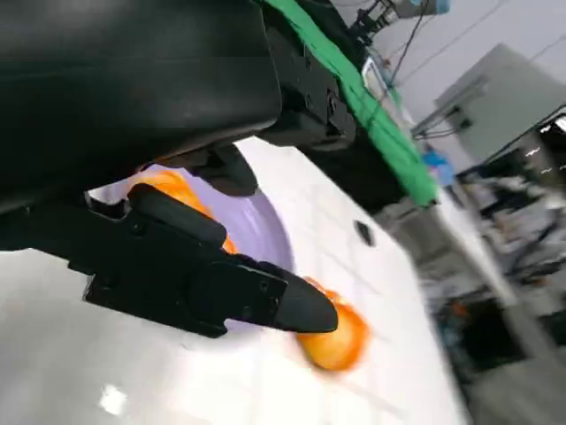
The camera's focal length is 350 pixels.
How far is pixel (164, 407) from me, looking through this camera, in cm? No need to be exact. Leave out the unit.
22
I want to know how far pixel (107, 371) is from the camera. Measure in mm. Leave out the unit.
210
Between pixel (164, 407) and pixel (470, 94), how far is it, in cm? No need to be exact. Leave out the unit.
163
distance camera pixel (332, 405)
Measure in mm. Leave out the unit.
338
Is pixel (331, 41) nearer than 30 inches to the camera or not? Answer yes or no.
No.
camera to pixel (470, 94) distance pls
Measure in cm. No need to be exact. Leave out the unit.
146
